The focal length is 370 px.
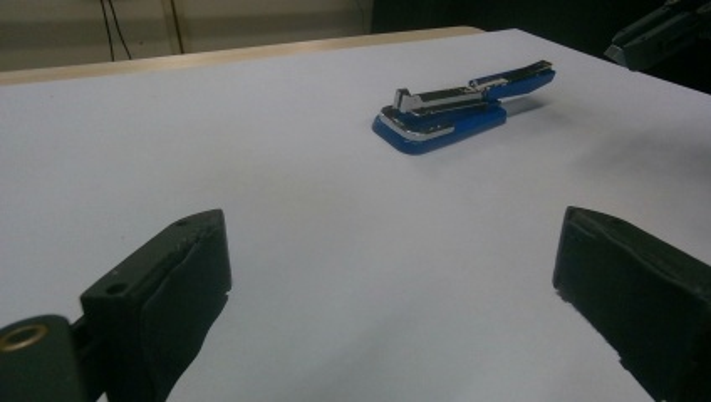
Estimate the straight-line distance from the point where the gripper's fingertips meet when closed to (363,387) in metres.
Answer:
0.080

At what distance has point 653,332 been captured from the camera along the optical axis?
0.066 meters

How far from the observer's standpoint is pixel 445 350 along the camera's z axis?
16.7 cm

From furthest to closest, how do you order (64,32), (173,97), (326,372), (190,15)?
(190,15) → (64,32) → (173,97) → (326,372)

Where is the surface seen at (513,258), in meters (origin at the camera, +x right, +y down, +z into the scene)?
(0.094, 0.034, 0.216)

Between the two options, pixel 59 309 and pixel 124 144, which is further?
pixel 124 144

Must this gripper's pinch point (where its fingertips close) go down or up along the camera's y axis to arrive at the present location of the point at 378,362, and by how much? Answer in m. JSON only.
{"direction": "down", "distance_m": 0.064}

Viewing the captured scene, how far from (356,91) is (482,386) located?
0.295 m

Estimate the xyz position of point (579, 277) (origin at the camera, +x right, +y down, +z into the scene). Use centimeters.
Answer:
(5.1, 1.7, 8.3)

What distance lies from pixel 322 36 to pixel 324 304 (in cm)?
172.3

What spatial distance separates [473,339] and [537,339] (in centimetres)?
3.3

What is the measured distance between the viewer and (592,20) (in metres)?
0.777

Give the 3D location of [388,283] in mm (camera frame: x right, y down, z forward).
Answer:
(17, 44, 193)

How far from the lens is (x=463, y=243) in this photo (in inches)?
8.71

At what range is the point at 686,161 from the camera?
333 millimetres

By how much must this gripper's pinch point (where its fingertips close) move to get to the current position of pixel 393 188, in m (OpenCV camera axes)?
(0.017, -0.017, 0.143)

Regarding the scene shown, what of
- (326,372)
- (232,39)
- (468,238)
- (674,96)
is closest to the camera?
(326,372)

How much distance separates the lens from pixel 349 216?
22.9cm

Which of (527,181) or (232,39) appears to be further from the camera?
(232,39)

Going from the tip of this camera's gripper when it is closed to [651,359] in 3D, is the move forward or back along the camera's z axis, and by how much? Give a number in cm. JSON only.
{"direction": "back", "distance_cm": 4.7}

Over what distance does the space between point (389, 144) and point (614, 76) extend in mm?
407

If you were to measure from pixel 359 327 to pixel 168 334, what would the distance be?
116mm

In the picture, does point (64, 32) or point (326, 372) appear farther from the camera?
point (64, 32)

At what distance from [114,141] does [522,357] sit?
0.969 feet

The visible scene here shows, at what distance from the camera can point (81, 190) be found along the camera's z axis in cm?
22.2

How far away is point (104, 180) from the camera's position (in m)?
0.232

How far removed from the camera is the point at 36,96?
30.0cm
